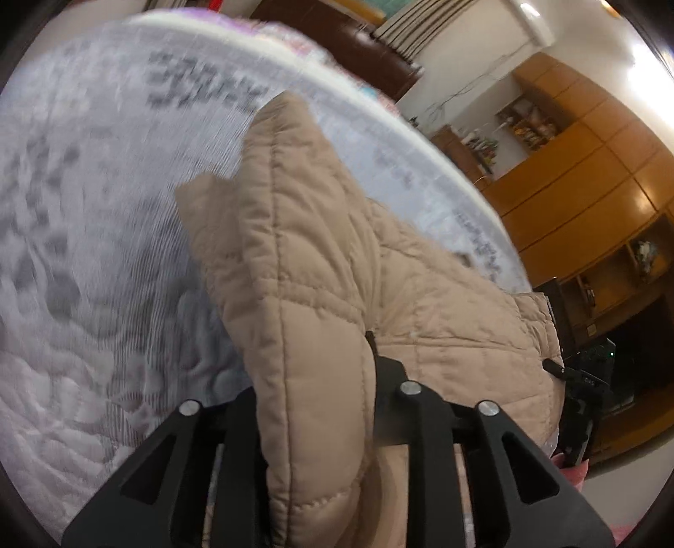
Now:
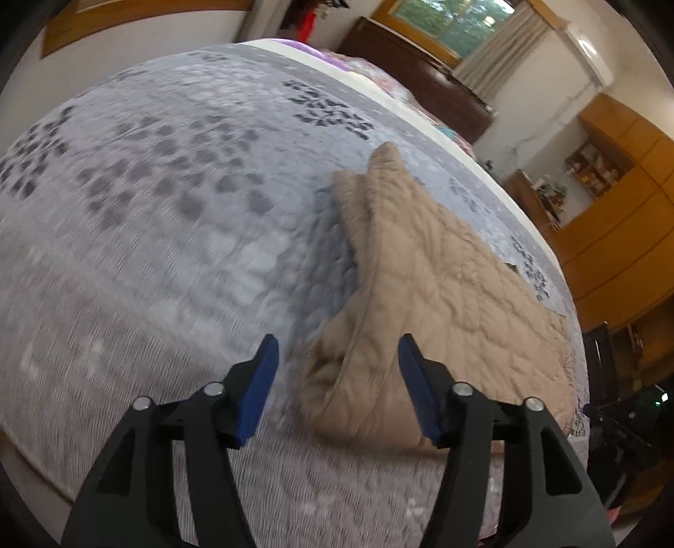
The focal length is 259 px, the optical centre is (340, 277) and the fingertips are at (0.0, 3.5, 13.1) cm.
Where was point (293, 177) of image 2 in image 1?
[114, 216]
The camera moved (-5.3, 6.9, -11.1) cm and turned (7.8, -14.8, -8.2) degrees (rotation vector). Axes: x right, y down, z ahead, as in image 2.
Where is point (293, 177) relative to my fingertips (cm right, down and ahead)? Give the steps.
In image 1: (114, 216)
Lens distortion: too large to triangulate
Depth by eye ~ 26.2 cm
Right of the camera ~ -5.1 cm
Down from the camera ~ -10.8 cm
Offset = (right, down, depth) - fingertips = (-5.1, -10.8, 26.2) - (0.0, 3.5, 13.1) = (-5.1, -14.3, 13.1) cm
Would the fingertips close on that exact spot? no
